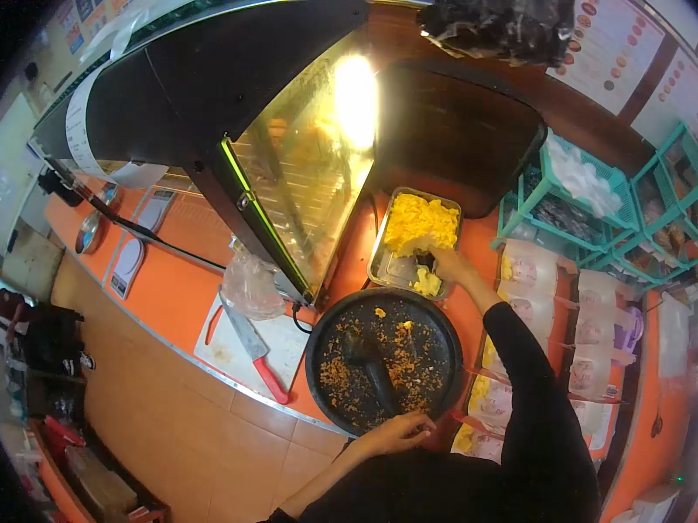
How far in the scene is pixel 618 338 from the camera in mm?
479

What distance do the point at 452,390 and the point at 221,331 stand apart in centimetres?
59.9

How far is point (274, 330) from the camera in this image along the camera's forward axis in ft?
2.10

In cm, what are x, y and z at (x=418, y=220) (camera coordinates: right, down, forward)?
(18.3, -11.1, 69.0)

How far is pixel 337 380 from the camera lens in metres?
0.56

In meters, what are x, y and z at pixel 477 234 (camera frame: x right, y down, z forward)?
(0.394, -0.085, 0.758)

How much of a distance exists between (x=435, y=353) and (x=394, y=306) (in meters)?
0.15

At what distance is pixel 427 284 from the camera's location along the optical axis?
0.66m

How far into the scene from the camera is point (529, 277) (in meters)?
0.62

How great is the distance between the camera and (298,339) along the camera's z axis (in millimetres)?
628

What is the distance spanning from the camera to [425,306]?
607 millimetres

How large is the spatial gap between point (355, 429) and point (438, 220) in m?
0.56

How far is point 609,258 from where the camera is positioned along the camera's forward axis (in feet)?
1.63

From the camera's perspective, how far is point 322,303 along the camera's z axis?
0.63m

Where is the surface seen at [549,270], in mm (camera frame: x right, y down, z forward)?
(566, 20, 605)

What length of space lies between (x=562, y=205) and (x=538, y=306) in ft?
0.91
